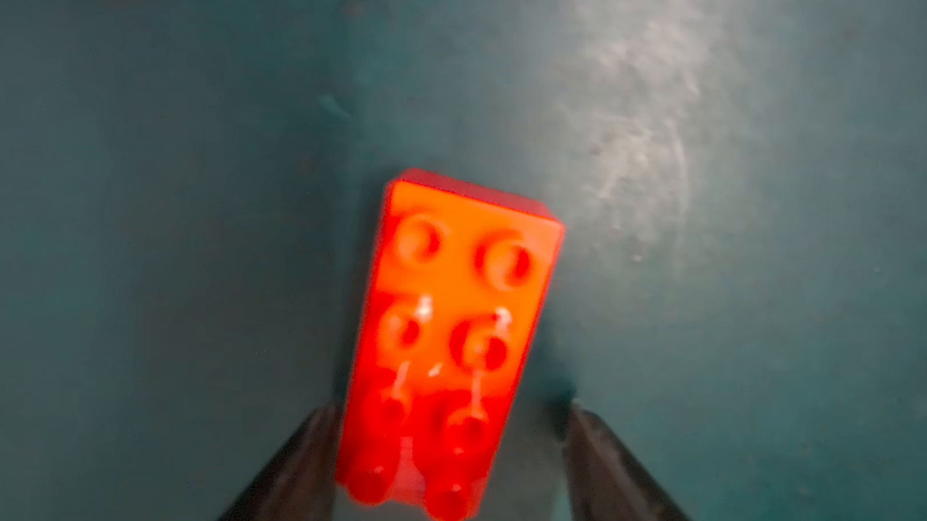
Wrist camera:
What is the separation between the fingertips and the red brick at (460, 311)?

The fingertips are 0.042 m from the red brick at (460, 311).

